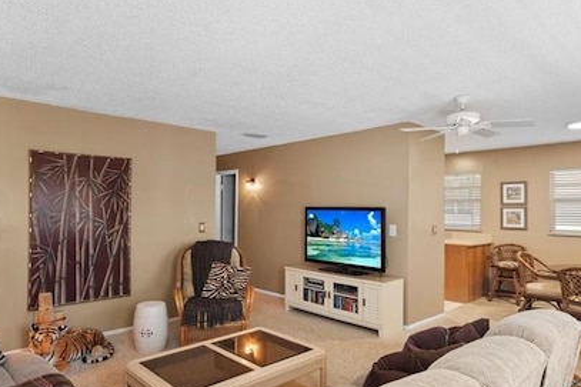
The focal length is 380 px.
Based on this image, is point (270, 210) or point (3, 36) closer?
point (3, 36)

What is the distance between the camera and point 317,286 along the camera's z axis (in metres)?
4.68

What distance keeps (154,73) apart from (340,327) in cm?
325

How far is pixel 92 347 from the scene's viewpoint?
329 centimetres

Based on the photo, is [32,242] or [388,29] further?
[32,242]

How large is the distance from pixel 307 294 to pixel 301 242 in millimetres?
882

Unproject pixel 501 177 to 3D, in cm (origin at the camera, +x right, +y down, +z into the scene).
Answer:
(330, -23, 619)

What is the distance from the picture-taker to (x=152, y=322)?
3419 millimetres

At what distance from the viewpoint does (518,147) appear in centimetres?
605

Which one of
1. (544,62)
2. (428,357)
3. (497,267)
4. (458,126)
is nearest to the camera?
(428,357)

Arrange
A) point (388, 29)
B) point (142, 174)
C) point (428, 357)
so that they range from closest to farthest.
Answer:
point (428, 357) < point (388, 29) < point (142, 174)

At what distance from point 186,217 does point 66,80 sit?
206 centimetres

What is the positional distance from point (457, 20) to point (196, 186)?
11.1 feet

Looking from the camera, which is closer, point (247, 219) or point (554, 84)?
point (554, 84)

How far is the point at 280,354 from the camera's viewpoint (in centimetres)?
253

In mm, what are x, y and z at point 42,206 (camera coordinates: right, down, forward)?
(-2338, 126, 3512)

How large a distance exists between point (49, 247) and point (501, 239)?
243 inches

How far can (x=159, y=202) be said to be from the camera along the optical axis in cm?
432

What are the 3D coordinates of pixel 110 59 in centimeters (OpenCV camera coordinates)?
(-120, -89, 255)

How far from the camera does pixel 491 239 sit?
6210 mm

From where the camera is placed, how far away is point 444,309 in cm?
508

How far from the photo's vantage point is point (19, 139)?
342cm

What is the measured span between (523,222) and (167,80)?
552 centimetres
